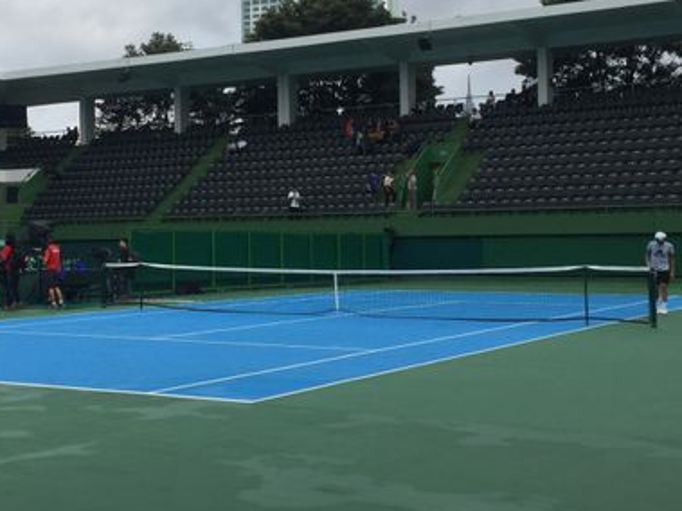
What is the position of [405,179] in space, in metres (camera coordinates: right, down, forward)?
(2.43, -2.91, 41.01)

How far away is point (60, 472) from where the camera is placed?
279 inches

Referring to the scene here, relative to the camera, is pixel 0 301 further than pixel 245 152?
No

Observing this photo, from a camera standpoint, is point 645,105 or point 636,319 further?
point 645,105

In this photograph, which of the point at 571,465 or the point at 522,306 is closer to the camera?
the point at 571,465

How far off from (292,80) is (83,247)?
14.4 meters

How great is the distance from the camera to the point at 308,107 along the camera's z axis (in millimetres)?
58410

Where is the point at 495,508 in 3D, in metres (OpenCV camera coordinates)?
(0.86, 1.41, 6.24)

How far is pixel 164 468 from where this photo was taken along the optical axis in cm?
720

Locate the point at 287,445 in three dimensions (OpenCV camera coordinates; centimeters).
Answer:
(-40, 139, 802)

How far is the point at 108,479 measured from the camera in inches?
271

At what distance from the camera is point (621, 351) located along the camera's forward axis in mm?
14447

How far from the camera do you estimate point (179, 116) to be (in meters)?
50.8

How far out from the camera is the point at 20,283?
83.2ft

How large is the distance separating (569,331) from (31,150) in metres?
39.1

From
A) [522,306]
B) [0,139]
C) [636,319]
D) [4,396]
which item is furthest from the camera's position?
[0,139]

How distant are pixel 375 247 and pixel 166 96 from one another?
26947 millimetres

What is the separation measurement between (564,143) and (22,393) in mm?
32477

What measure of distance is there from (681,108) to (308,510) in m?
37.0

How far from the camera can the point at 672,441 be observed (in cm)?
825

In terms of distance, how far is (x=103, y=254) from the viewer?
83.3 ft

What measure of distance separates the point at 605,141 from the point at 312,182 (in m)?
11.2

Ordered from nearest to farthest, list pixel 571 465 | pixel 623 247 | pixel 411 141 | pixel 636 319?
pixel 571 465 → pixel 636 319 → pixel 623 247 → pixel 411 141
